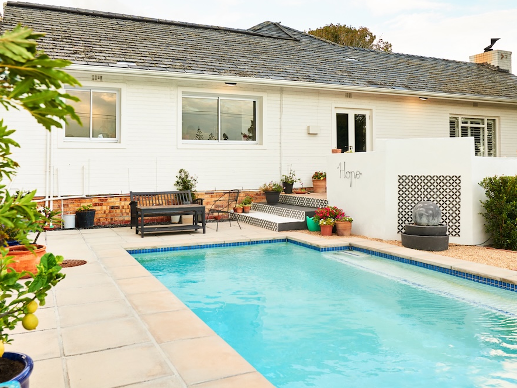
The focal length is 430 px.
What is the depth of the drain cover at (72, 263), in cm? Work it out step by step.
Endpoints: (60, 264), (86, 261)
Actual size ≈ 35.3 cm
Size in pixels = sqrt((86 - 60)^2 + (264 - 261)^2) = 26 px
Distance = focal length * actual size / size in pixels = 430 * 35.3 / 26 = 583.8 cm
